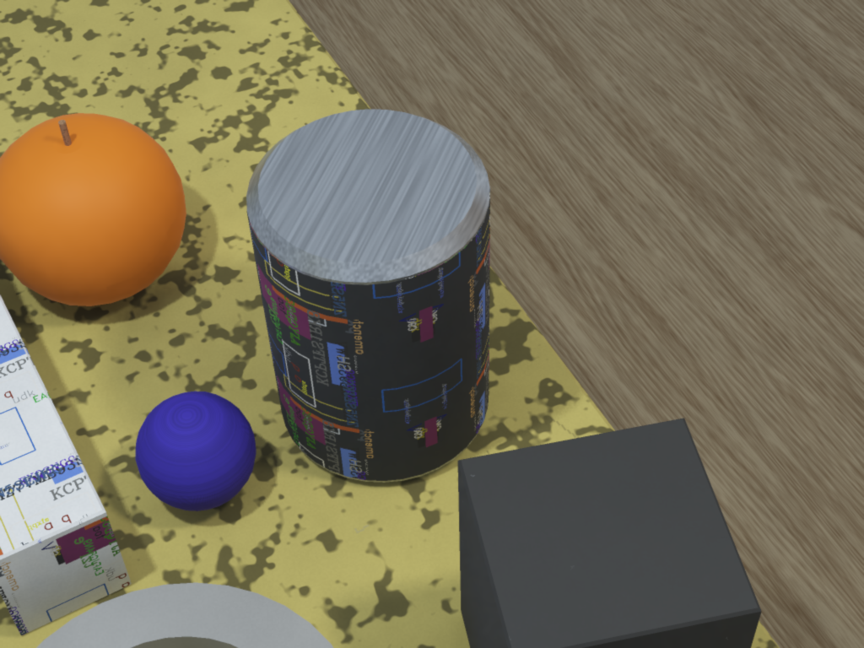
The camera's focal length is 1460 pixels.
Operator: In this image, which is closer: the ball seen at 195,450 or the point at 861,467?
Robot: the ball seen at 195,450
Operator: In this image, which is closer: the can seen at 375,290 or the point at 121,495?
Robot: the can seen at 375,290
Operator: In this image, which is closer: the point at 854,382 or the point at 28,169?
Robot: the point at 28,169
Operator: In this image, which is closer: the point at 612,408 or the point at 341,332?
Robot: the point at 341,332
